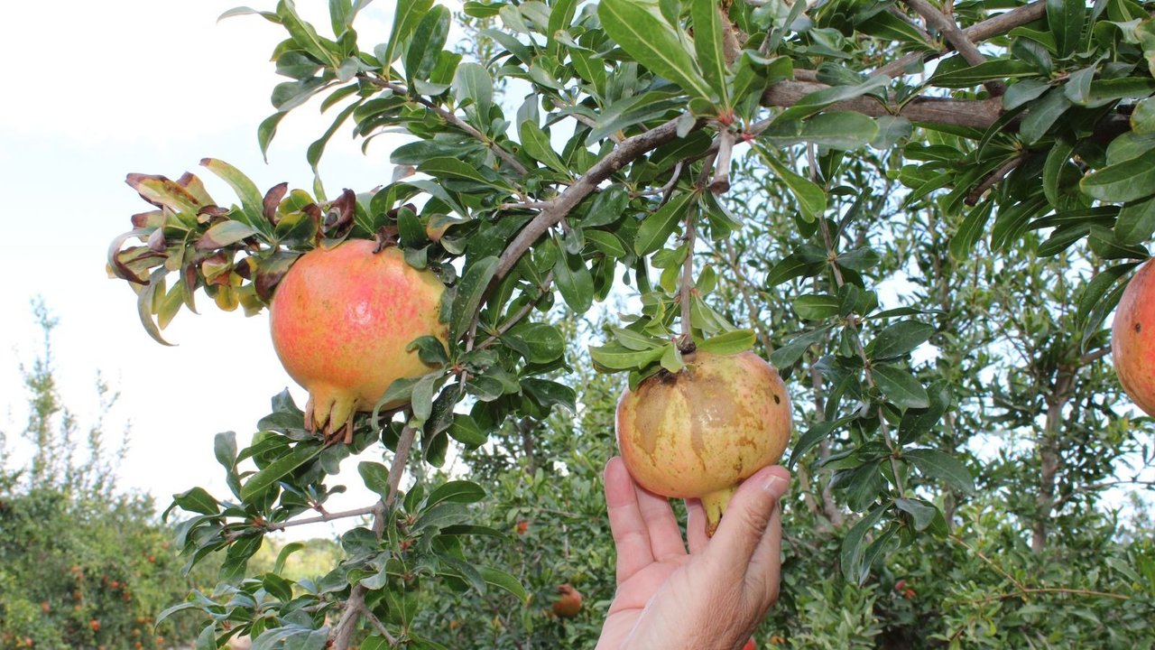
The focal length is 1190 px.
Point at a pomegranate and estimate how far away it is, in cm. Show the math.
Pixel: (353, 328)
Opposite edges: (306, 427), (390, 249)
Size in pixels = sqrt((390 - 306)^2 + (427 - 249)^2) = 197 px
True size ≈ 10.0 cm
Distance from the camera = focal length * true size / size in pixels = 1190 * 10.0 / 197 = 60.4 cm
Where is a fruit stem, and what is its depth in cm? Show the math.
Pixel: (688, 287)
Opposite edges: (685, 350), (691, 210)
Size in pixels = sqrt((691 - 685)^2 + (350 - 210)^2) = 140 px
True size ≈ 7.3 cm
Distance from the camera = focal length * true size / size in pixels = 1190 * 7.3 / 140 = 62.0 cm
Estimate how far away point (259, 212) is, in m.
0.632
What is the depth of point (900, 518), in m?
0.650
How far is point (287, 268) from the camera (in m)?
0.633
